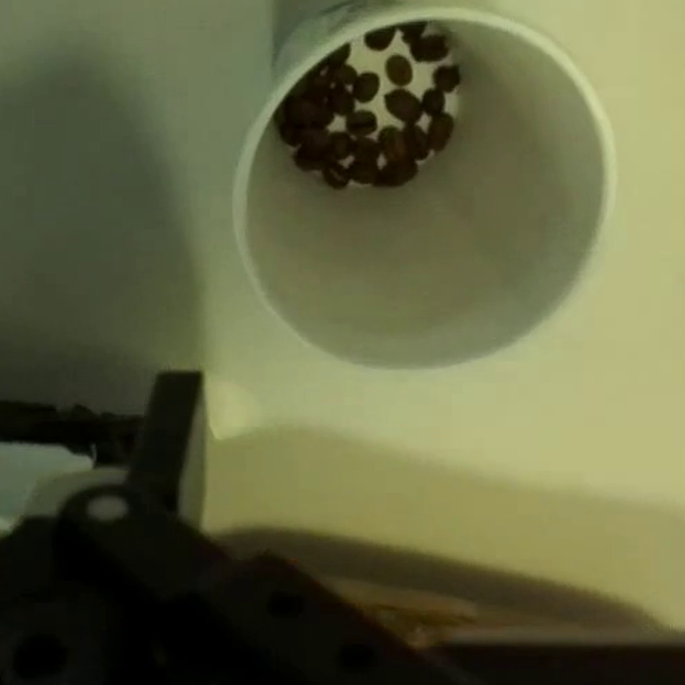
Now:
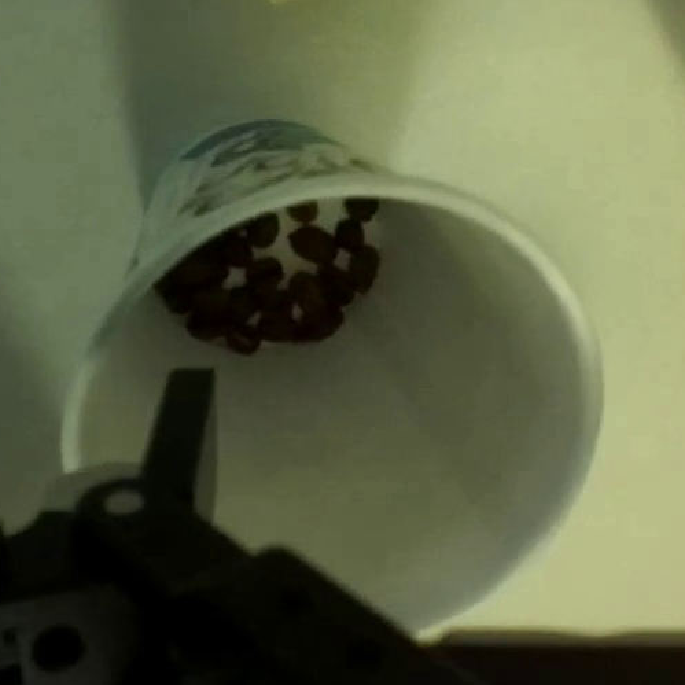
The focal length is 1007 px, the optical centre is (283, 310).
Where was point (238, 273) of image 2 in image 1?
[340, 121]
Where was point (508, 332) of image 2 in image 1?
[551, 161]
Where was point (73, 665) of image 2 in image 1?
on the gripper
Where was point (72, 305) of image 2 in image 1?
[203, 132]
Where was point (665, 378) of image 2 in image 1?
[669, 267]
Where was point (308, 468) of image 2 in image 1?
[381, 262]
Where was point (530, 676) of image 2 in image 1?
on the gripper
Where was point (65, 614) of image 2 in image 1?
on the gripper
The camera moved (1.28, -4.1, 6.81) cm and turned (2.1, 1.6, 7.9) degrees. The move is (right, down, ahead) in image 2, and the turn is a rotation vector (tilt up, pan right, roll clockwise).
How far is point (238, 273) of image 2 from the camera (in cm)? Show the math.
Match in image 1: (340, 121)
Lens distortion: small
With the camera's turn undone = (340, 121) rotated by (-2.1, -1.6, -7.9) degrees = (288, 155)
Parallax in y = 155 − 273 = -118 px
Pixels from centre = 155 − 310 = -155 px
Depth = (focal length × move down − pixels from centre × move ahead) / parallax = (1007 × (-4.1) − (-155) × 6.81) / (-118) = (-4128.7 − (-1055.55)) / (-118) = -3073.15 / (-118) = 26.0 cm
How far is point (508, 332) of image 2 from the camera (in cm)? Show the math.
Match in image 1: (551, 161)
Lens distortion: small
With the camera's turn undone = (551, 161) rotated by (-2.1, -1.6, -7.9) degrees = (500, 166)
Parallax in y = 166 − 332 = -166 px
Pixels from centre = 166 − 310 = -144 px
Depth = (focal length × move down − pixels from centre × move ahead) / parallax = (1007 × (-4.1) − (-144) × 6.81) / (-166) = (-4128.7 − (-980.64)) / (-166) = -3148.06 / (-166) = 19.0 cm
